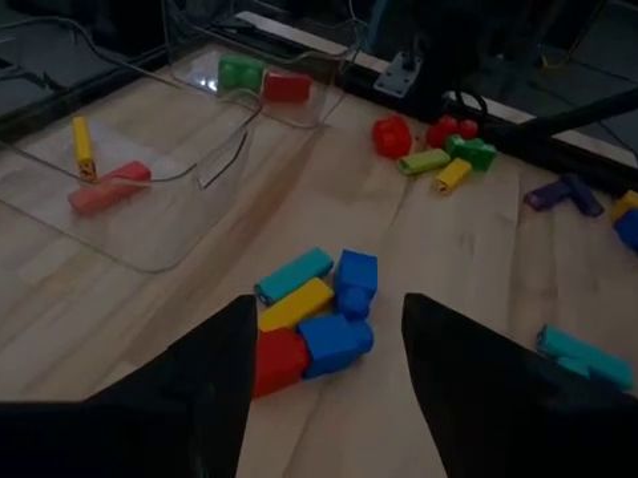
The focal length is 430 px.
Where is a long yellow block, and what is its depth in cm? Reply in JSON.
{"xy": [311, 296], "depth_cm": 35.9}
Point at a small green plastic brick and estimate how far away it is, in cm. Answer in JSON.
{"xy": [429, 159], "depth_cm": 55.4}
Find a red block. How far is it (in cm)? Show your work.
Pixel: (282, 347)
Edge pixels: (280, 387), (285, 328)
Size in pixels = √((285 - 280)² + (387 - 328)²) = 59 px
Actual size ≈ 4.1 cm
Distance from the camera = focal length × actual size / size in pixels = 430 × 4.1 / 59 = 29.9 cm
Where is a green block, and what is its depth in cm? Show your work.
Pixel: (241, 71)
Edge pixels: (219, 71), (262, 76)
Size in pixels = √((262 - 219)² + (76 - 71)²) = 43 px
Actual size ≈ 6.1 cm
Distance from the camera = focal length × actual size / size in pixels = 430 × 6.1 / 43 = 61.0 cm
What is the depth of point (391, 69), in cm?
71.7
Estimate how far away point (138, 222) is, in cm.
40.0
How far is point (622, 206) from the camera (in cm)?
56.3
